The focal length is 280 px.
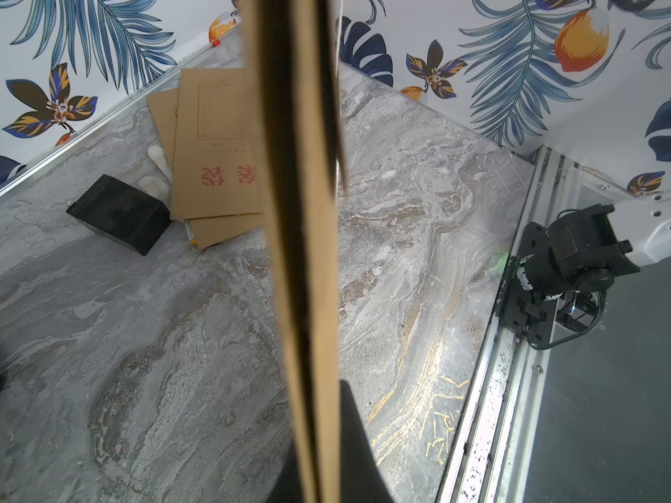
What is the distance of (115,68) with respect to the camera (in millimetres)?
472

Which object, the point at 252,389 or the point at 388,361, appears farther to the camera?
the point at 388,361

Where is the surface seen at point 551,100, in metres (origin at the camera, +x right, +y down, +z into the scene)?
(0.417, -0.274, 0.537)

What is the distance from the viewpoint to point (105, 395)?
33.4cm

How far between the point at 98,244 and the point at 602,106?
2.830ft

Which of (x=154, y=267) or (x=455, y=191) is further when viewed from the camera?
(x=455, y=191)

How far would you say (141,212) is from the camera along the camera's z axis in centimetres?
38.0

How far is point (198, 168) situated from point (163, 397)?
31.5cm

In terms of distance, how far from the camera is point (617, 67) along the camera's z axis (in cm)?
45.8

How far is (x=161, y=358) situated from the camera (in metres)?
0.357

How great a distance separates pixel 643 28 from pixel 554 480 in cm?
60.8

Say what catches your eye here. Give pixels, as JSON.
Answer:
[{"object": "file bag", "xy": [305, 218]}]

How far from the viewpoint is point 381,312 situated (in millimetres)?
417

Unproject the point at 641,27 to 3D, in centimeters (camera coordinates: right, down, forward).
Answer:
(45.7, -31.4, 41.2)

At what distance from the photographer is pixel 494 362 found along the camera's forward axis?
1.344ft

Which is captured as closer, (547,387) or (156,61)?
(547,387)

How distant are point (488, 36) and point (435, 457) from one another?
652 millimetres

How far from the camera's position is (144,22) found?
47.1 centimetres
